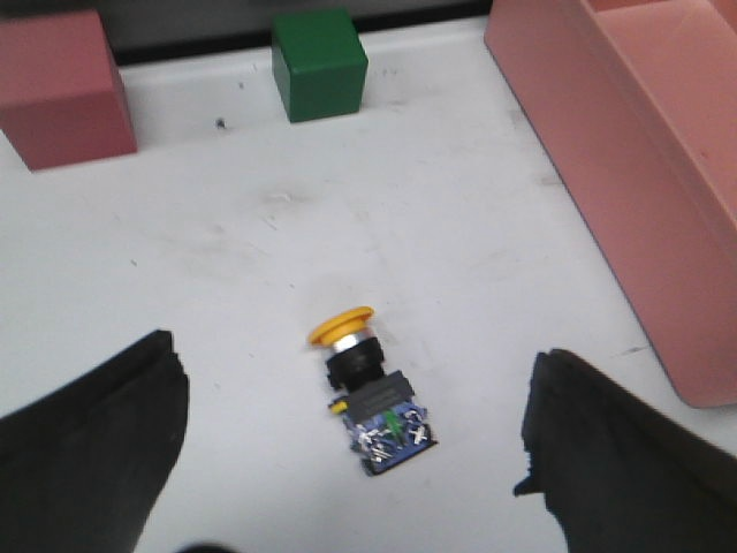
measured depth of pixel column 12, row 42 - 296 mm.
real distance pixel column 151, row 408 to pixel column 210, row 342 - 212 mm.
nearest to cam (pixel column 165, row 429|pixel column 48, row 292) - Pixel column 165, row 429.
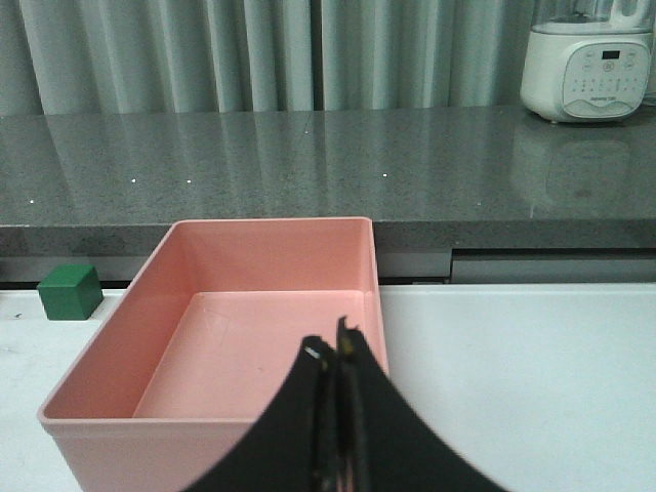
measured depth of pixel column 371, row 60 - 1167 mm.
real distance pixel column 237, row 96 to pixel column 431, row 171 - 628 mm.
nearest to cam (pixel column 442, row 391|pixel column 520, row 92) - Pixel column 442, row 391.
